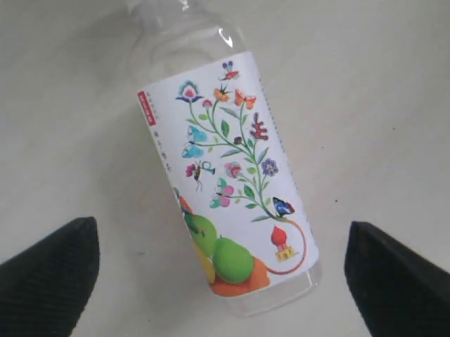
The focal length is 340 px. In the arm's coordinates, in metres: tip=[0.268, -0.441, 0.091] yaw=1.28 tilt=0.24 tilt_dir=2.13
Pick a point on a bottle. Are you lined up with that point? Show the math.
Bottle: at (202, 101)
Spot straight below the gripper: (214, 209)
Error right in the picture: about -0.005 m
Error up in the picture: about 0.049 m
Picture right, in the arm's axes = (cos(yaw), sin(yaw)) = (cos(1.28), sin(1.28)) = (0.287, 0.958)
Picture up, in the arm's axes = (-sin(yaw), cos(yaw)) = (-0.958, 0.287)
Move = error right * picture right + error up * picture up = -0.005 * (0.287, 0.958) + 0.049 * (-0.958, 0.287) = (-0.048, 0.009) m
New position = tip + move = (0.268, -0.441) + (-0.048, 0.009) = (0.220, -0.432) m
Distance to move = sqrt((-0.048)^2 + 0.009^2) = 0.049 m
Lined up (within 0.02 m)? 0.049 >= 0.02, so no
